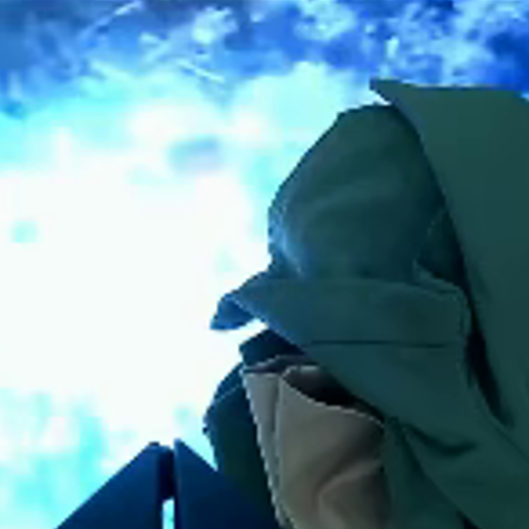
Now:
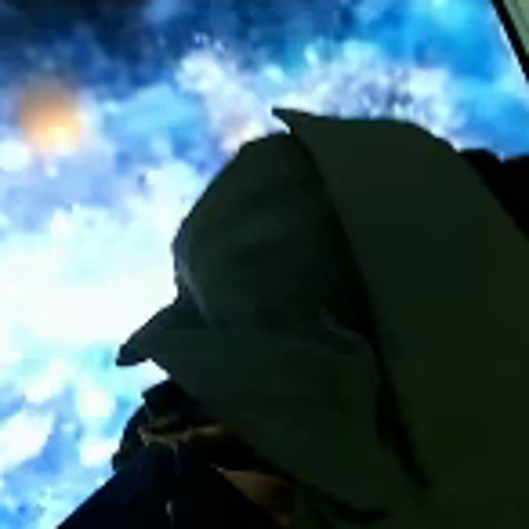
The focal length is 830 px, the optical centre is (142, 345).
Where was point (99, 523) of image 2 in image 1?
on the gripper
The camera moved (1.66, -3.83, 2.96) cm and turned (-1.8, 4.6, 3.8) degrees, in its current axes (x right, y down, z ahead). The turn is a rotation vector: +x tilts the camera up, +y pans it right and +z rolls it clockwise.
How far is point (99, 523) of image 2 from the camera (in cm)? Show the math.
In image 1: it moves with the camera, so can't triangulate
Depth ≈ 12.1 cm
